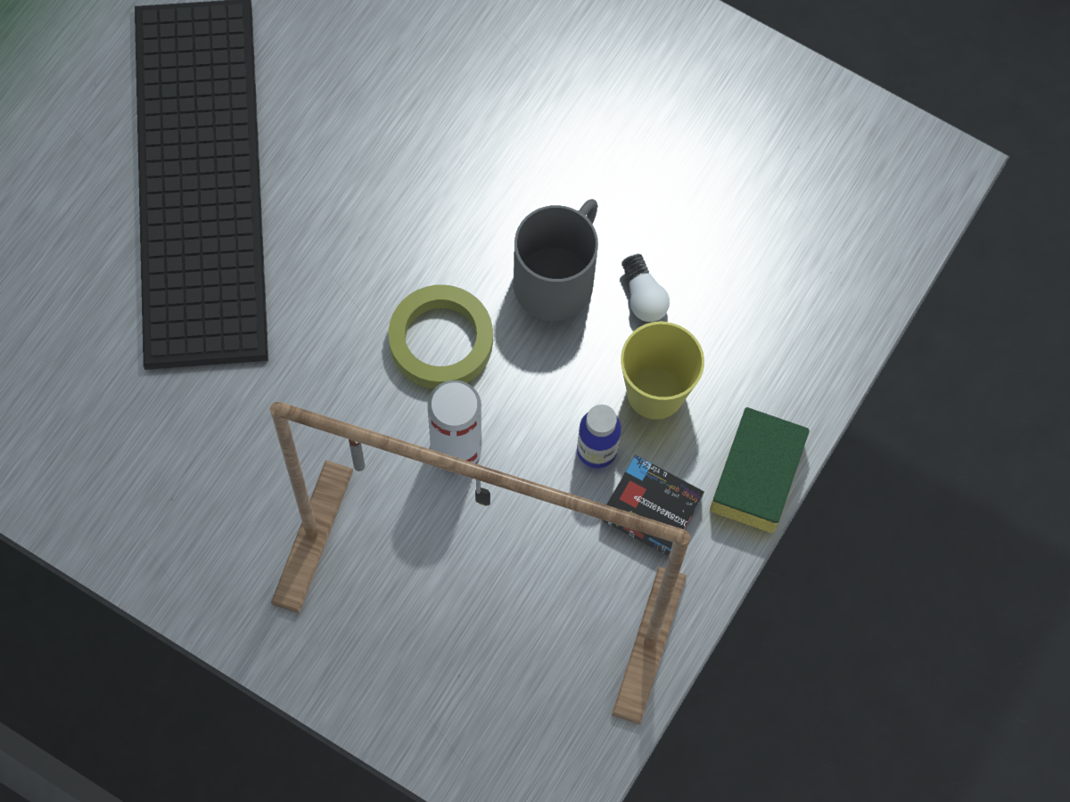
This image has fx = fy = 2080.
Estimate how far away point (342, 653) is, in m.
2.085
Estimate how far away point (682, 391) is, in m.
2.180
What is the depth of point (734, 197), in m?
2.271
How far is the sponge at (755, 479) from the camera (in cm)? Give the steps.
Physical size: about 11.4 cm
Edge pixels: (741, 521), (778, 418)
Size in pixels = sqrt((778 - 741)^2 + (521 - 418)^2) = 109 px
Depth = focal length * physical size / size in pixels = 2080 * 11.4 / 109 = 217.5 cm
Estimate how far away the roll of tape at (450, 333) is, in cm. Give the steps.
Physical size: about 10.9 cm
Edge pixels: (390, 345), (491, 326)
Size in pixels = sqrt((491 - 390)^2 + (345 - 326)^2) = 103 px
Depth = focal length * physical size / size in pixels = 2080 * 10.9 / 103 = 220.1 cm
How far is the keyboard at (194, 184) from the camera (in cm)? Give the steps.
Physical size: about 13.0 cm
Edge pixels: (139, 187), (259, 181)
Size in pixels = sqrt((259 - 139)^2 + (187 - 181)^2) = 120 px
Depth = focal length * physical size / size in pixels = 2080 * 13.0 / 120 = 225.3 cm
